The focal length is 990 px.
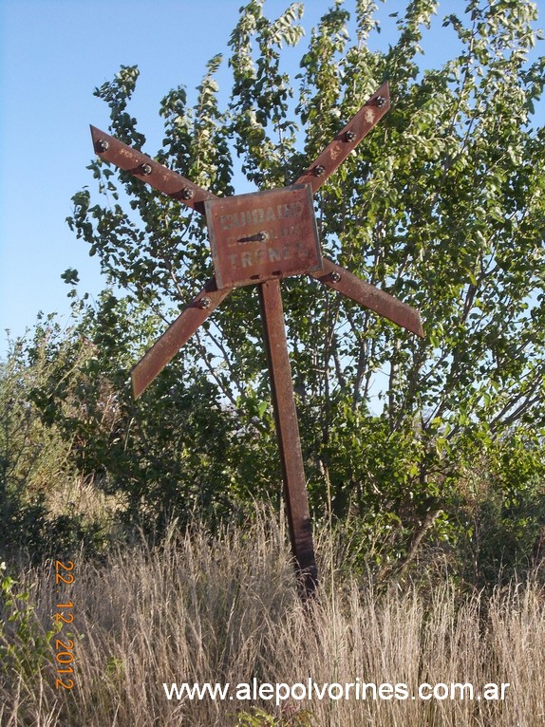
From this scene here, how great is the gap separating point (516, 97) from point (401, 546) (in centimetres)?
333

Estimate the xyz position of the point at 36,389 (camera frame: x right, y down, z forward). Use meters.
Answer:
(-1.87, 0.21, 7.80)

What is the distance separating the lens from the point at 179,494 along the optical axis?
7492mm

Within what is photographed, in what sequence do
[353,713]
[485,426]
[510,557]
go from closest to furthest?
[353,713], [485,426], [510,557]

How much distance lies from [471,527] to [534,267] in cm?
211

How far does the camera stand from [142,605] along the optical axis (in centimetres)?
490

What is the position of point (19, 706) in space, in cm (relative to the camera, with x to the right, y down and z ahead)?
(-112, 152, 436)

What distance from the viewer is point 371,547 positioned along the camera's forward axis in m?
7.03

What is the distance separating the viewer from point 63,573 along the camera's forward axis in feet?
20.6

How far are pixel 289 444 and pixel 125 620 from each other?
1.22 metres

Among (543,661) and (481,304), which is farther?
(481,304)

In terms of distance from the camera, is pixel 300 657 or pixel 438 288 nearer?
pixel 300 657

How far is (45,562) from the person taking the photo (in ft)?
20.2

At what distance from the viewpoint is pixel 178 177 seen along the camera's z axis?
532 centimetres

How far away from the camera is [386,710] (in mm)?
4168

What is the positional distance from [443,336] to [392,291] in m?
0.52

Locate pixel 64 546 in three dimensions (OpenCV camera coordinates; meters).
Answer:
(-1.64, 1.44, 7.78)

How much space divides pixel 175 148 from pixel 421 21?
80.1 inches

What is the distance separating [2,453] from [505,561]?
4.50 m

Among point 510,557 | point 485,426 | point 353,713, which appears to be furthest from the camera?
point 510,557

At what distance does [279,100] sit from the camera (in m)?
7.27

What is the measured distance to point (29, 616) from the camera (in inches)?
194

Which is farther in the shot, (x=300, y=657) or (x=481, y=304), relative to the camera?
(x=481, y=304)
